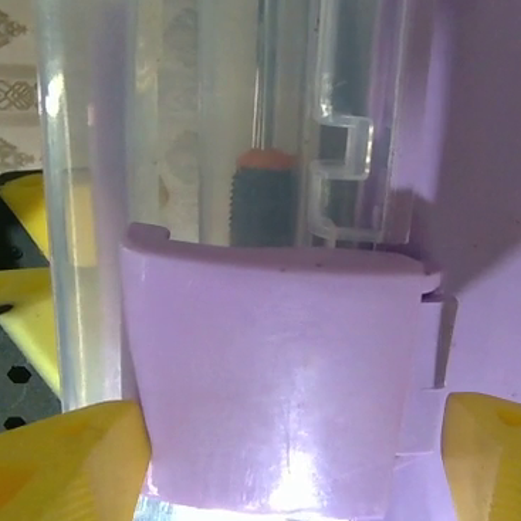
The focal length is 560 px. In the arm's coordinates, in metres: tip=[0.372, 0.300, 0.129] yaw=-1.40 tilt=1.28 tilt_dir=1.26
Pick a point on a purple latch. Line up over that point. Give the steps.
Purple latch: at (274, 366)
Going straight down, the gripper lands at: (292, 420)
Offset right in the picture ≈ 0.010 m, after correcting for the viewing angle (in raw pixels, the point is left of the landing spot)
Offset up in the picture ≈ 0.012 m
Picture right, in the arm's axes = (cos(yaw), sin(yaw)) = (cos(-1.40), sin(-1.40)) = (0.170, -0.985)
Picture up, in the arm's axes = (-sin(yaw), cos(yaw)) = (0.985, 0.170)
Move = offset right × picture right + offset up × picture up = 0.010 × (0.170, -0.985) + 0.012 × (0.985, 0.170) = (0.014, -0.008) m
Goal = tip + move = (0.372, 0.300) + (0.014, -0.008) = (0.386, 0.292) m
Distance to move = √(0.014² + (-0.008)²) = 0.016 m
Lined up to begin with (within 0.02 m)? 0.016 < 0.02, so yes
